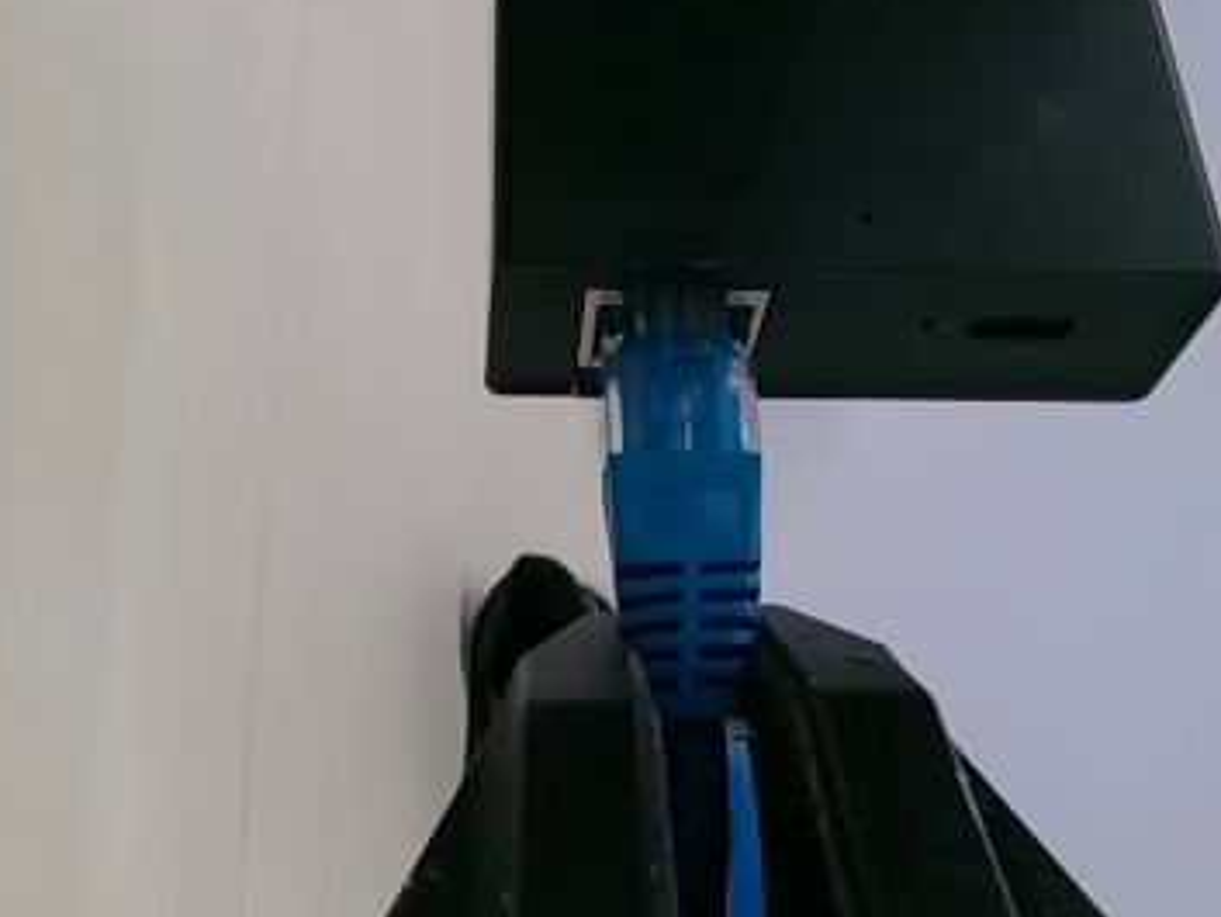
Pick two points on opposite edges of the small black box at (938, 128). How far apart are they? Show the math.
Actual size ≈ 5.6 cm
Endpoints: (495, 123), (1190, 132)
Size in the image = √((1190 − 495)² + (132 − 123)²) = 695 px
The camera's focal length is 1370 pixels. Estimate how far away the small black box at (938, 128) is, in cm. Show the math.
Distance from the camera = focal length × actual size / size in the image = 1370 × 5.6 / 695 = 11.0 cm
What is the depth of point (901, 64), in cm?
11.0
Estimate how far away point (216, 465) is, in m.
0.333
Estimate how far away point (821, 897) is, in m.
0.067
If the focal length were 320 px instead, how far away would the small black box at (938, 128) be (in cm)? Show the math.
Distance from the camera = focal length × actual size / size in the image = 320 × 5.6 / 695 = 2.6 cm
